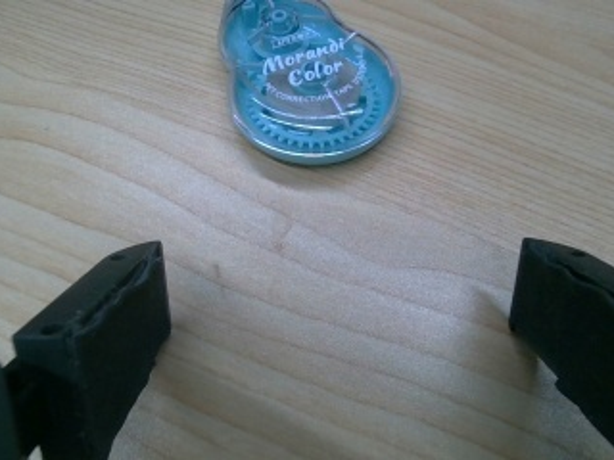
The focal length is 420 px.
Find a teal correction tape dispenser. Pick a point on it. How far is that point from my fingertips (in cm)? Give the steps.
Where the fingertips would meet: at (335, 254), depth ≈ 11.2 cm
Teal correction tape dispenser: at (315, 77), depth ≈ 12.2 cm
Forward = object depth − fingertip depth = 12.2 − 11.2 = 1.0 cm
Right of the fingertips ≈ -0.5 cm
Down from the fingertips ≈ -5.1 cm
Straight-line distance = √(forward² + right² + down²) = √(1.0² + (-0.5)² + (-5.1)²) = 5.2 cm
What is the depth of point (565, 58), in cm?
14.7
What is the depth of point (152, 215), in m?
0.12
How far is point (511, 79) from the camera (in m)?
0.14
